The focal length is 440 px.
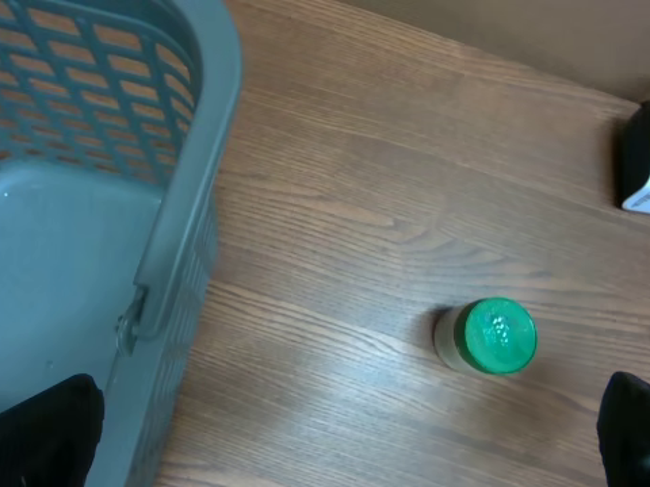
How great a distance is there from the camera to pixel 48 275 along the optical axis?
410 mm

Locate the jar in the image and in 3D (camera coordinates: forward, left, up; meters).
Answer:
(497, 336), at (0.370, -0.147, -0.079)

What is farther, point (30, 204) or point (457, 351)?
point (30, 204)

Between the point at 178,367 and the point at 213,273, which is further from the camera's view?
the point at 213,273

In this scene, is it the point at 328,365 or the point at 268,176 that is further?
the point at 268,176

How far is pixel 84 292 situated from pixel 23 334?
0.061 metres

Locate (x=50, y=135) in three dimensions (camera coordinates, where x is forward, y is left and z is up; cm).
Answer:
(37.6, 23.2, 9.1)

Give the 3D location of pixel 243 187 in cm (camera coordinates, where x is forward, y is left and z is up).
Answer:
(47.5, 8.7, 6.0)

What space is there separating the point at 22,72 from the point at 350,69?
339 millimetres

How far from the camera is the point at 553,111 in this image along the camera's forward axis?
1.745 ft

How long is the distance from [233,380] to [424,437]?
195 millimetres

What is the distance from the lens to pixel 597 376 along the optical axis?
17.95 inches

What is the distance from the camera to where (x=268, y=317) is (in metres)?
0.444

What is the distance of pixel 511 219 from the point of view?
19.35 inches

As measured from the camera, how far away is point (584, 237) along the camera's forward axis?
1.620 ft

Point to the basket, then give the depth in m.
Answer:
(38, 203), 0.424 m

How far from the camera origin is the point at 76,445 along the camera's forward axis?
0.087 meters

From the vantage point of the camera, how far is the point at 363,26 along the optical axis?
53.9cm

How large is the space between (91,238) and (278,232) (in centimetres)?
17.8
